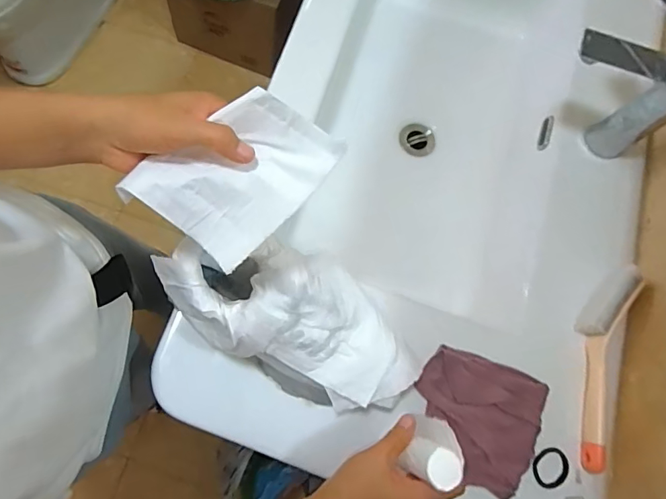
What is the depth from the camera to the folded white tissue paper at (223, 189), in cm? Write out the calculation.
Edges: (176, 228), (294, 111)
True span across the line of sight ≈ 12.2 cm
Apparent span = √((294 - 176)² + (228 - 111)²) = 166 px
Focal length ≈ 480 px
Depth = focal length × true span / apparent span = 480 × 12.2 / 166 = 35.3 cm
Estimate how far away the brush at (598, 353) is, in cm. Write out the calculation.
Edges: (628, 266), (584, 471)
True span across the line of sight ≈ 23.6 cm
Apparent span = √((628 - 584)² + (471 - 266)²) = 210 px
Depth = focal length × true span / apparent span = 480 × 23.6 / 210 = 53.9 cm
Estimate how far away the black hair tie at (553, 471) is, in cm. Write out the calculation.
Edges: (550, 447), (550, 490)
True span across the line of sight ≈ 4.7 cm
Apparent span = 490 - 447 = 43 px
Depth = focal length × true span / apparent span = 480 × 4.7 / 43 = 52.5 cm
